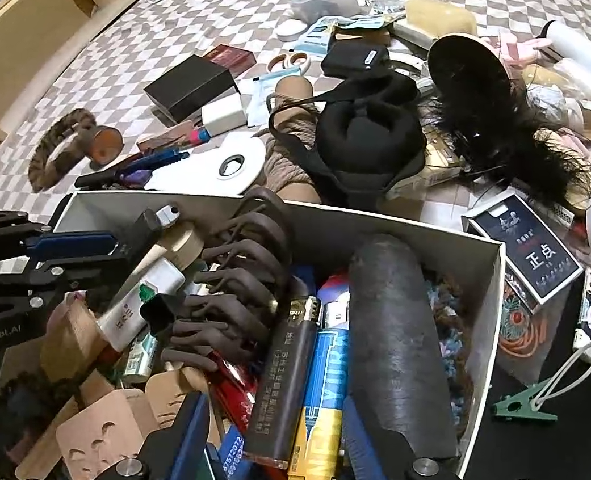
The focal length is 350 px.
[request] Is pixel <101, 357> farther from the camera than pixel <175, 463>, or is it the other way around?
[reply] pixel <101, 357>
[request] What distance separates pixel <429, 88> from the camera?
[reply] 346 mm
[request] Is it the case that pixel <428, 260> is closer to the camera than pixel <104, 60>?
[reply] yes
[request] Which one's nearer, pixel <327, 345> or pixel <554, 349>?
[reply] pixel <327, 345>
